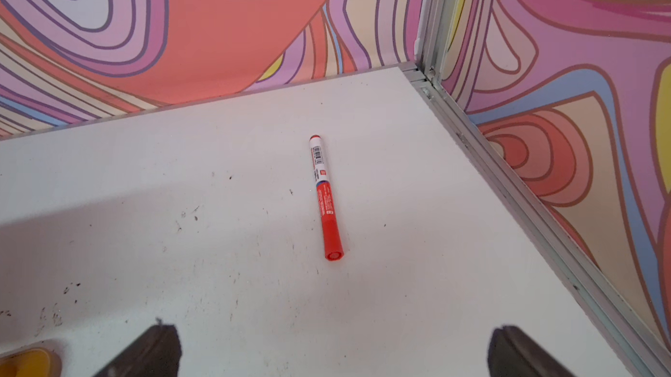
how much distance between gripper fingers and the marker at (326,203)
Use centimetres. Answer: 22.3 centimetres
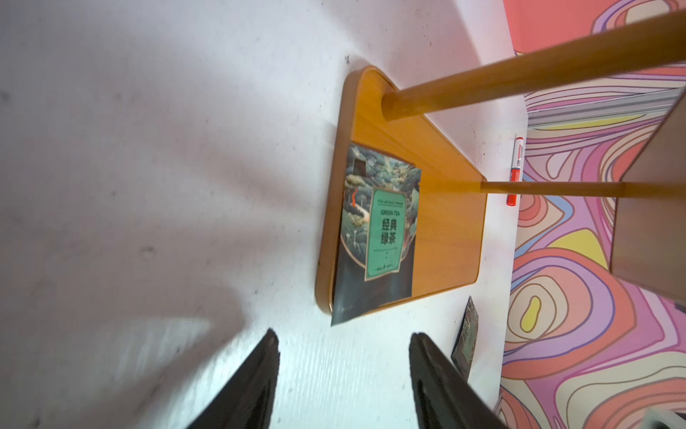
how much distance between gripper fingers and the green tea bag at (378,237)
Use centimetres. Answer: 6.3 centimetres
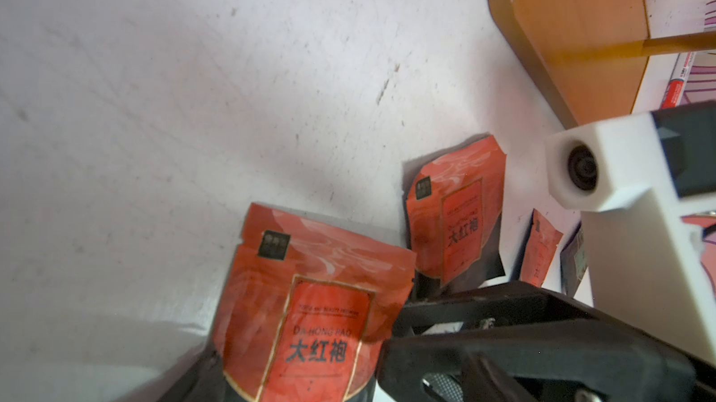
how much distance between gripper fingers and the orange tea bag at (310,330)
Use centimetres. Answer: 1.9 centimetres
